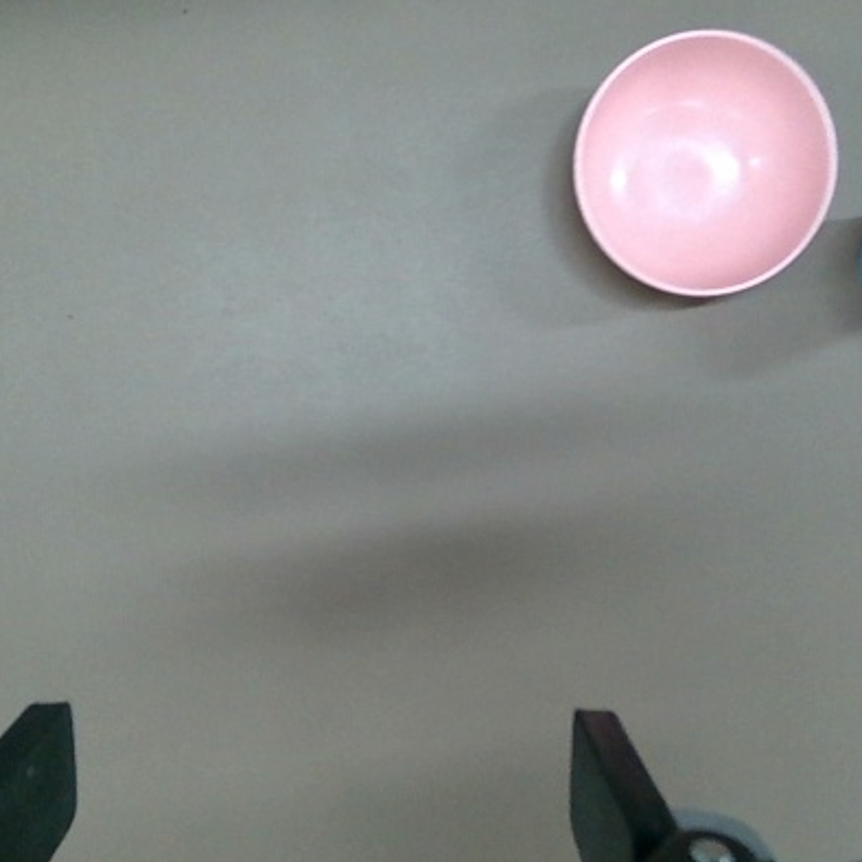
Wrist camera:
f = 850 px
Tell me if the bowl at pixel (709,141) would slide into a 0.2 meters opening without touching the sides.
(A) No (B) Yes
-> B
Depth of the bowl at pixel (709,141) from the viewer?
(A) 1.233 meters (B) 0.289 meters (C) 0.761 meters (D) 0.469 meters
-> D
